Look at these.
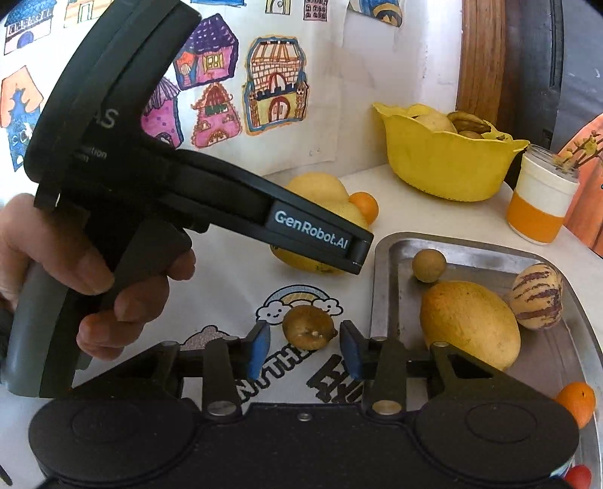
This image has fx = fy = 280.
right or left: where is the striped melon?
right

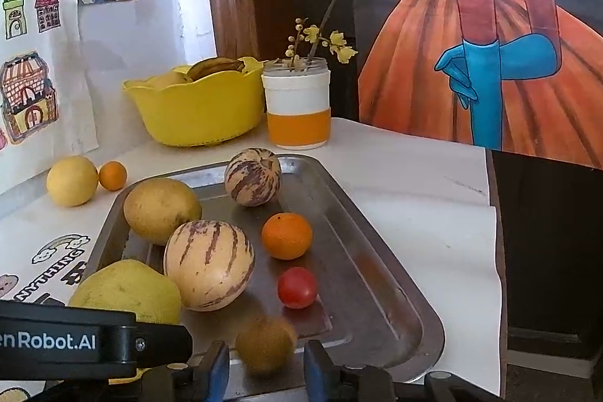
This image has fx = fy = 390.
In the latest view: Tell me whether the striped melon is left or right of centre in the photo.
left

